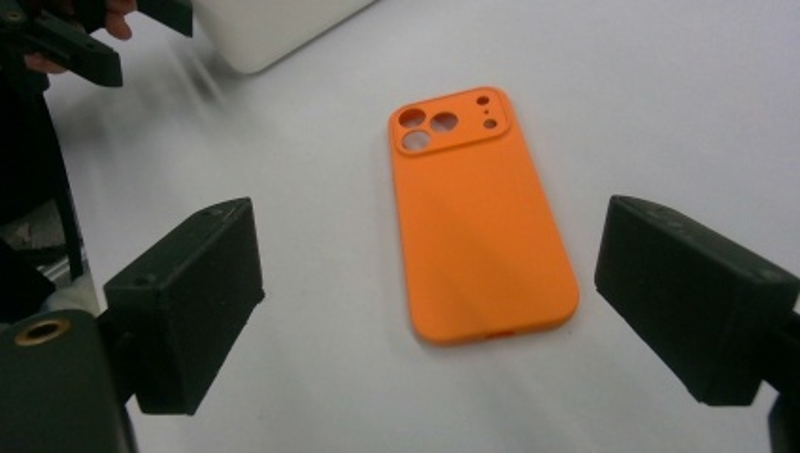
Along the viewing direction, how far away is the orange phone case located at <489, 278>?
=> 7.2 inches
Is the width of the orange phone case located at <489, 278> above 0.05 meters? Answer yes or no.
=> yes
